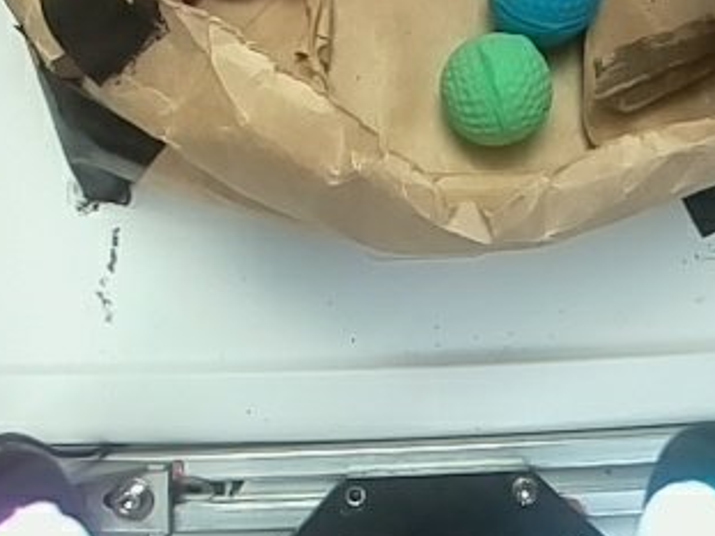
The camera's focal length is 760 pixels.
How far back from pixel [136, 106] is pixel [162, 477] along the optical axis (centimetres)? -> 10 cm
How far back from pixel [77, 8] is pixel [136, 355] along the optical axis (centimetres)? -> 12 cm
How far back from pixel [247, 155] is pixel [316, 433] along the optical axis (centimetres)? -> 11 cm
If you measured straight from pixel [162, 477] to pixel [136, 355] with a ruler, what would you get (centimetres)? -> 5 cm
Camera-to-pixel [566, 424] range (centimetres)? -> 29 cm
